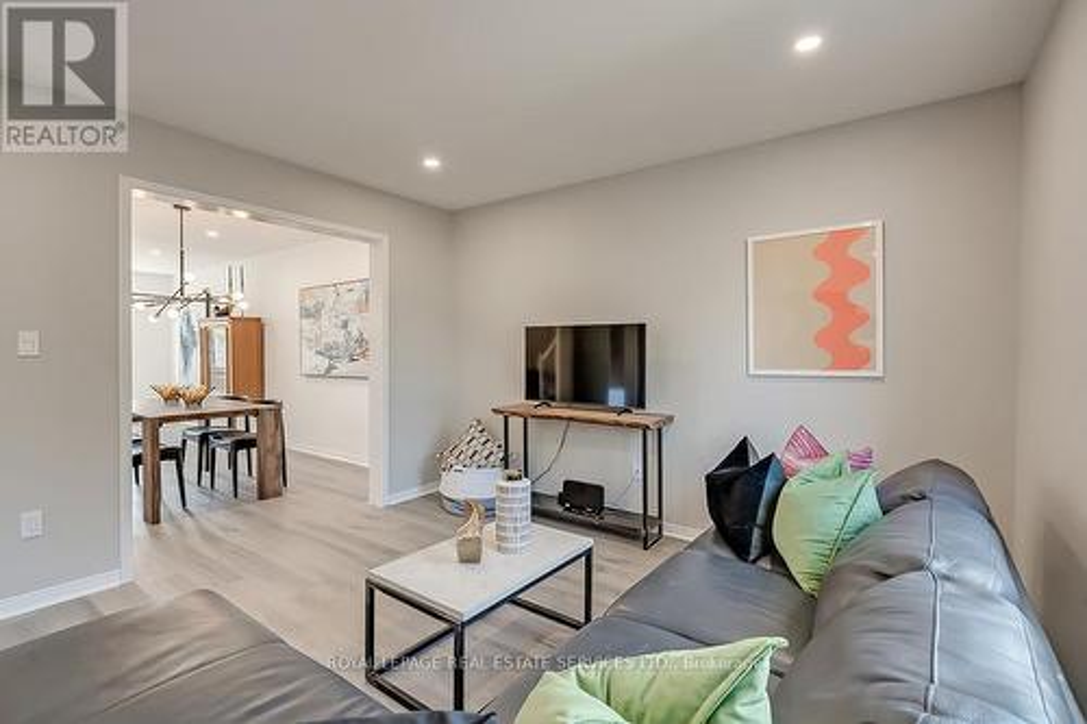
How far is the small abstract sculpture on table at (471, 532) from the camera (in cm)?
202.7
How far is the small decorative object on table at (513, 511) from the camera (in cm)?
214.6
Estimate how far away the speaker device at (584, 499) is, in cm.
377.0
